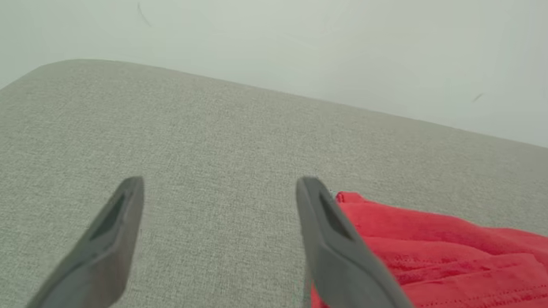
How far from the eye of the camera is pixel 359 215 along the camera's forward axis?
0.844ft

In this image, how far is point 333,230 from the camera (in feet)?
0.298

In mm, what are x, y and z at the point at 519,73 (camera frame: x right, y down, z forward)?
(374, -125, 641)

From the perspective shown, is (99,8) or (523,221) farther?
(99,8)

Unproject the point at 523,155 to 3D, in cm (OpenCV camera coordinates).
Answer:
(27.9, 0.1, 47.5)

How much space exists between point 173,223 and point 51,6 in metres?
0.536

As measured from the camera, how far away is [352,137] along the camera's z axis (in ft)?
1.325

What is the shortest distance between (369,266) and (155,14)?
24.12 inches

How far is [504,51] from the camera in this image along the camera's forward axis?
62.4 cm

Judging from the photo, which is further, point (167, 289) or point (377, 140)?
point (377, 140)

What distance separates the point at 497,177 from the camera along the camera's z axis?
15.76 inches

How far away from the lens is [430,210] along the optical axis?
32.5 centimetres

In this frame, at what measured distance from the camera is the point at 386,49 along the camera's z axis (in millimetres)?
625

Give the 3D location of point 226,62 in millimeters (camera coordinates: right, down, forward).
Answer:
(-81, -153, 638)

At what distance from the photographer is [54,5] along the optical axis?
58.6 centimetres

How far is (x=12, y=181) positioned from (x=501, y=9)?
2.153 ft

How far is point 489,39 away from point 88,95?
577 mm

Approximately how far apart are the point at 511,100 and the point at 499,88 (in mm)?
31

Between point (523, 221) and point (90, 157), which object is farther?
point (523, 221)

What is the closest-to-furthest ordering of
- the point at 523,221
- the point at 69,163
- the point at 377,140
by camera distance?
the point at 69,163 < the point at 523,221 < the point at 377,140

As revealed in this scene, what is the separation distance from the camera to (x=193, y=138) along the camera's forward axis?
1.125 ft

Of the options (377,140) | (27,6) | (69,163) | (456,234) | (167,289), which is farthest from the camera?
(27,6)

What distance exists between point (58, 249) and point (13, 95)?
9.24 inches
